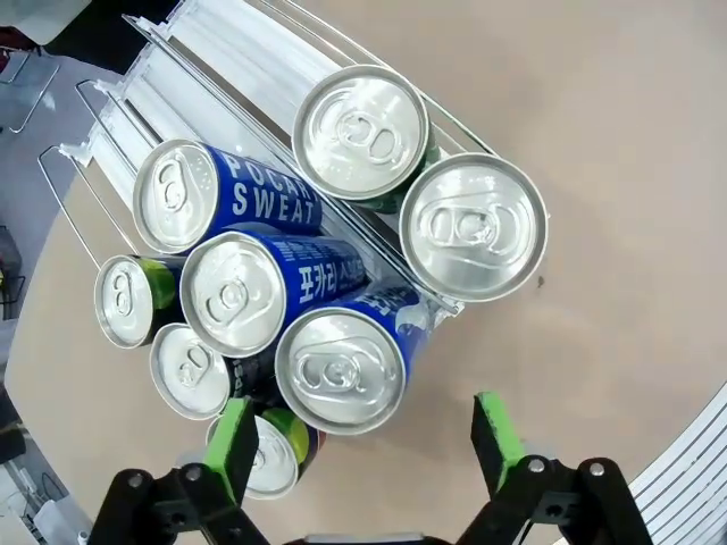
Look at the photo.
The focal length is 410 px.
Tell me the distance from the camera to the spot at <418, 336>. Use cm.
20.0 centimeters.
Depth of the spot at <111, 159> minus depth of the spot at <320, 176> in cm?
18.9 centimeters.
So how far away from us is the spot at <337, 394> in this picture in cm?
15.6 centimeters.
Estimate depth: the spot at <190, 201>. Use cm.
16.6 centimeters.
Of the two, the spot at <18, 282> and the spot at <606, 305>, which one is farther back?
The spot at <18, 282>.
